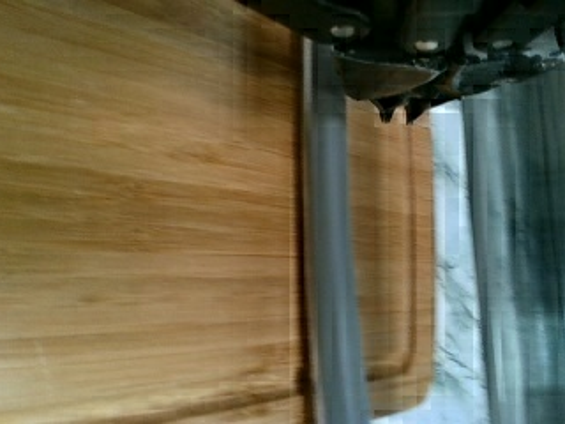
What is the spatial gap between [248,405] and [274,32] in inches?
5.24

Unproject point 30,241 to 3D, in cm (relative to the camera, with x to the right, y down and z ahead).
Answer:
(-6.3, 0.7, 14.1)

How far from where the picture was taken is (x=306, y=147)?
0.200 meters

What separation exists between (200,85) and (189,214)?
0.143ft

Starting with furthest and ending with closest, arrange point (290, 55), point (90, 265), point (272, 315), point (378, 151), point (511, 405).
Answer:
1. point (511, 405)
2. point (378, 151)
3. point (290, 55)
4. point (272, 315)
5. point (90, 265)

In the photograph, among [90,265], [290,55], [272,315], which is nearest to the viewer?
[90,265]

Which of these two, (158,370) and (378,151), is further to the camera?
(378,151)

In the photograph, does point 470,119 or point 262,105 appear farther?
point 470,119

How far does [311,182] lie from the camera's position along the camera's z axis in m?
0.196

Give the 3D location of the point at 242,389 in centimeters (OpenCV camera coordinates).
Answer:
(-1.3, 5.6, 17.5)

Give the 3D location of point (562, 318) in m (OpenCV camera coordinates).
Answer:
(0.157, 0.060, 0.301)

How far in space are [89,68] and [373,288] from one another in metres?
0.134

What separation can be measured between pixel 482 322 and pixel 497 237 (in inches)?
2.04

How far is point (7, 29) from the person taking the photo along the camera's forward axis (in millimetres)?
144

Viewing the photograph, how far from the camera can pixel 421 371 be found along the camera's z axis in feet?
0.763

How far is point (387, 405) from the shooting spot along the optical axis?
21.7 cm

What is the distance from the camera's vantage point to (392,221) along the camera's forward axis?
0.236 metres

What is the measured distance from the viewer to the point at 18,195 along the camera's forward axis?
140 mm

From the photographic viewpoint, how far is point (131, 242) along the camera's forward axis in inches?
6.21

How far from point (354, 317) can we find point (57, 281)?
9.6 centimetres

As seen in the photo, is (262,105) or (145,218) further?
(262,105)

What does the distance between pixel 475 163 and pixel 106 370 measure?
0.815ft

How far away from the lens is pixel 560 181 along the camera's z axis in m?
0.310
